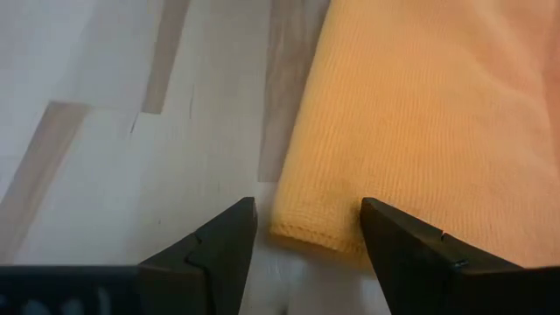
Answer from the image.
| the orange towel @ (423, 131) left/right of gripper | right |
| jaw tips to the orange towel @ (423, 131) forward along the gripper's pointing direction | 3.6 cm |
